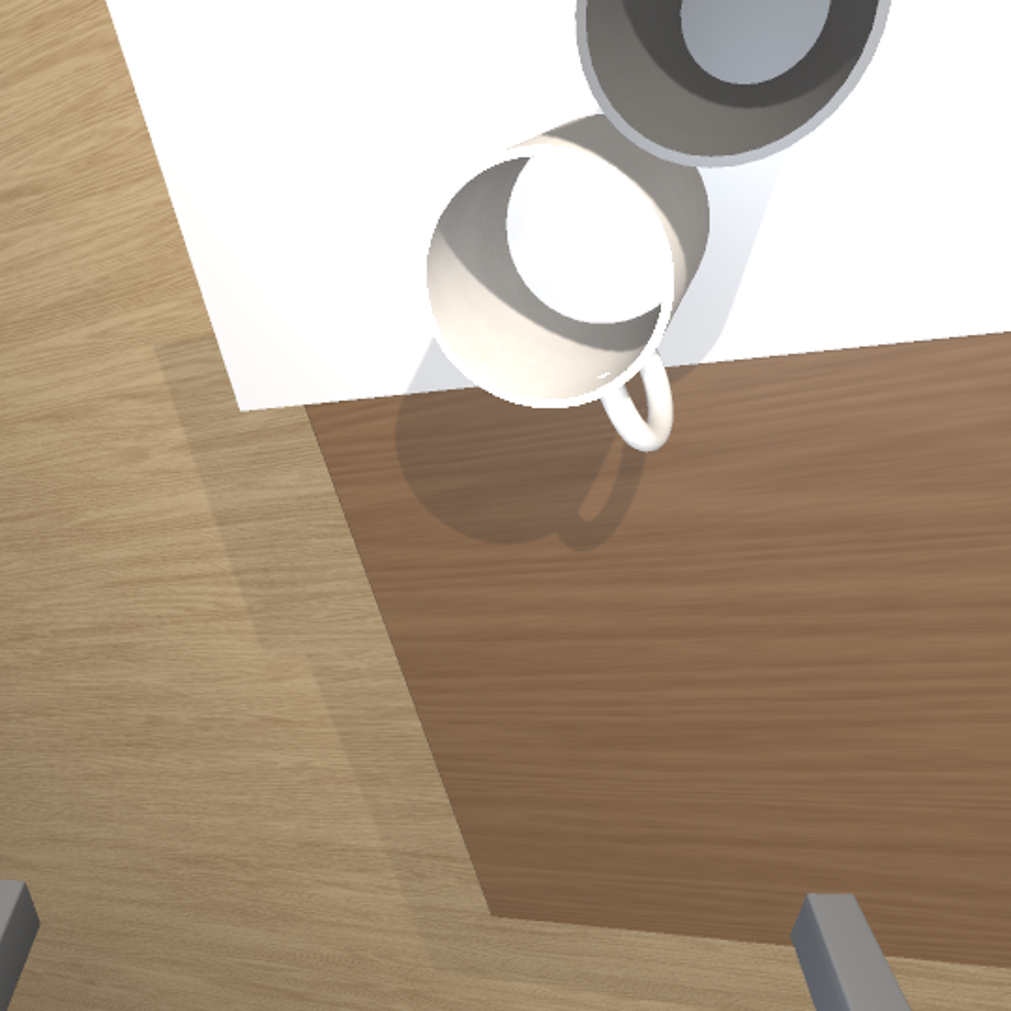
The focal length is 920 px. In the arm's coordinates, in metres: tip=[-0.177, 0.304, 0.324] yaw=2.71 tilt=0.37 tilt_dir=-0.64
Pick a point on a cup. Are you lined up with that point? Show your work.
Cup: at (723, 70)
Where the gripper would land: (700, 299)
Offset right in the image ≈ -0.004 m
Offset up in the image ≈ 0.086 m
Image right, in the arm's axes = (cos(yaw), sin(yaw)) = (cos(2.71), sin(2.71)) = (-0.908, 0.418)
Image up, in the arm's axes = (-sin(yaw), cos(yaw)) = (-0.418, -0.908)
Move = offset right * image right + offset up * image up = -0.004 * (-0.908, 0.418) + 0.086 * (-0.418, -0.908) = (-0.032, -0.080) m
New position = tip + move = (-0.177, 0.304) + (-0.032, -0.080) = (-0.209, 0.224) m
Distance to move = sqrt((-0.032)^2 + (-0.080)^2) = 0.086 m
Lined up (within 0.02 m)? 0.086 >= 0.02, so no
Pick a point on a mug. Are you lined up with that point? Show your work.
Mug: at (566, 272)
Where the gripper would land: (700, 299)
Offset right in the image ≈ -0.056 m
Offset up in the image ≈ 0.006 m
Image right, in the arm's axes = (cos(yaw), sin(yaw)) = (cos(2.71), sin(2.71)) = (-0.908, 0.418)
Image up, in the arm's axes = (-sin(yaw), cos(yaw)) = (-0.418, -0.908)
Move = offset right * image right + offset up * image up = -0.056 * (-0.908, 0.418) + 0.006 * (-0.418, -0.908) = (0.048, -0.029) m
New position = tip + move = (-0.177, 0.304) + (0.048, -0.029) = (-0.129, 0.275) m
Distance to move = sqrt(0.048^2 + (-0.029)^2) = 0.056 m
Lined up (within 0.02 m)? 0.056 >= 0.02, so no
